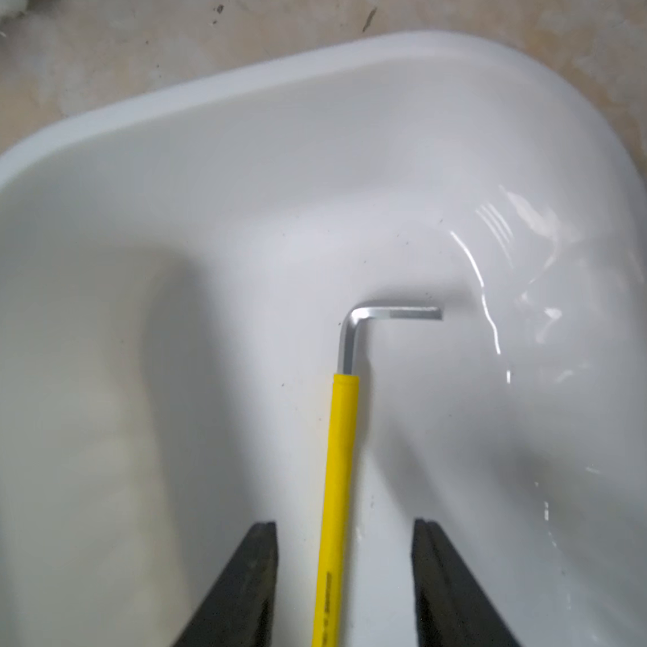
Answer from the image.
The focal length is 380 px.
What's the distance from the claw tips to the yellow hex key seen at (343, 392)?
4.8 centimetres
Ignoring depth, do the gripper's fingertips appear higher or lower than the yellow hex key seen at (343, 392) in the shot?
lower
